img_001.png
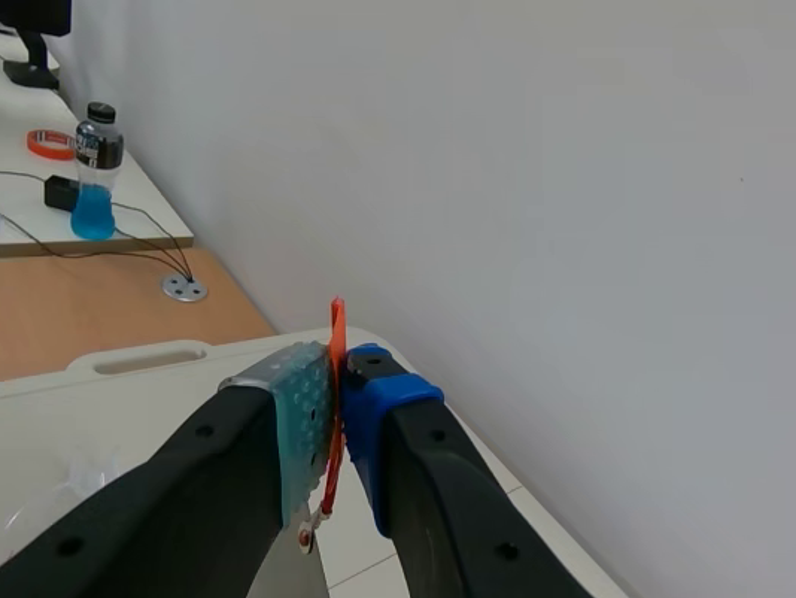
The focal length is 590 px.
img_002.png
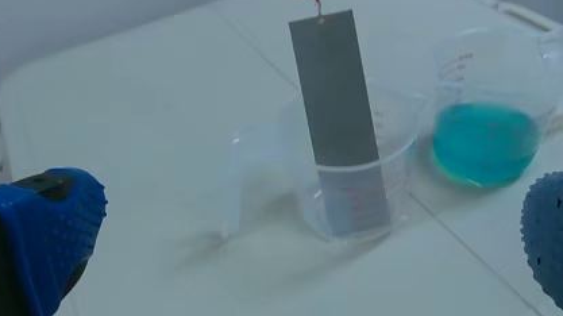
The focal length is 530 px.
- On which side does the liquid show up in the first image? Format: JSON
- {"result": "left"}
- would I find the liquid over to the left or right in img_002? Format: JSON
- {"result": "right"}
